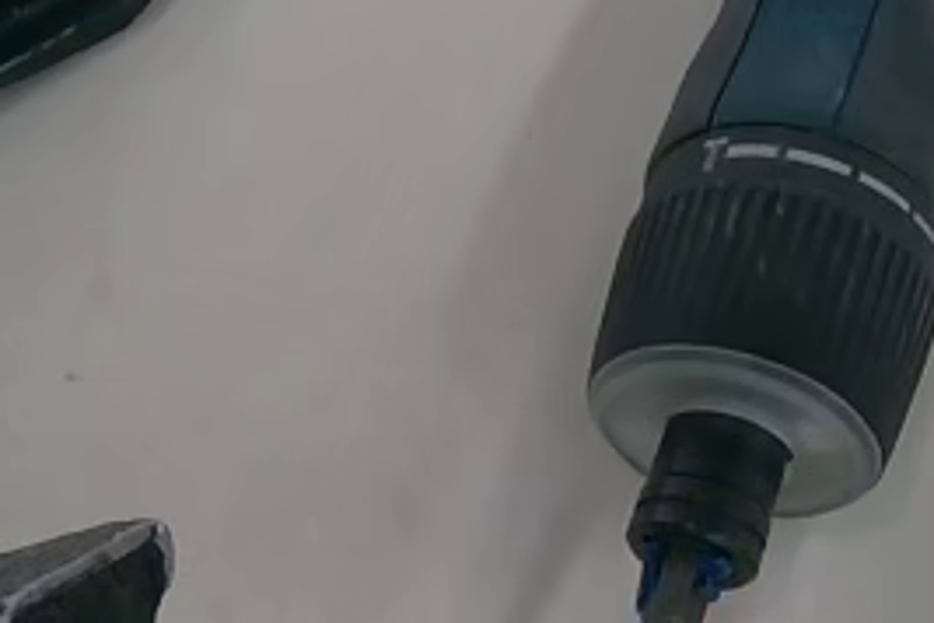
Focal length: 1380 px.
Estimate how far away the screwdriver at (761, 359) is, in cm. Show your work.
Actual size: about 3.2 cm
Edges: (605, 308), (904, 407)
Size in the image = sqrt((904 - 605)^2 + (407 - 308)^2) = 315 px
Depth = focal length * actual size / size in the image = 1380 * 3.2 / 315 = 14.0 cm
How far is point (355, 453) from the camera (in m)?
0.163
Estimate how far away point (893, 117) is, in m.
0.148
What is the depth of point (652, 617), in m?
0.132
